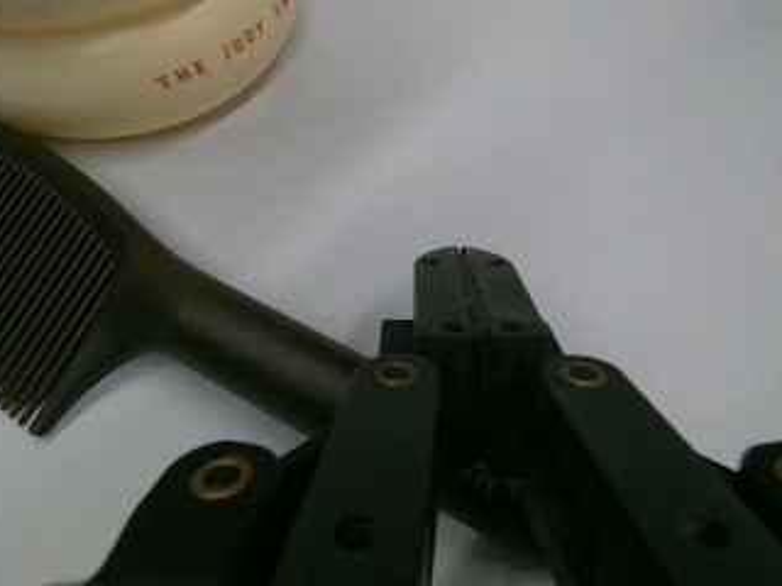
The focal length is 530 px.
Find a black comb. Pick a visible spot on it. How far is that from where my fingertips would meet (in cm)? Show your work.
Where the fingertips would meet: at (470, 302), depth ≈ 11.2 cm
Black comb: at (50, 291), depth ≈ 11.3 cm
Forward = object depth - fingertip depth = 11.3 - 11.2 = 0.1 cm
Right of the fingertips ≈ -9.0 cm
Down from the fingertips ≈ -0.2 cm
Straight-line distance = √(forward² + right² + down²) = √(0.1² + (-9.0)² + (-0.2)²) = 9.0 cm
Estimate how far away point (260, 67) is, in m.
0.144
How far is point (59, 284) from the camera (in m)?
0.112
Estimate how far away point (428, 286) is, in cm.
8.9
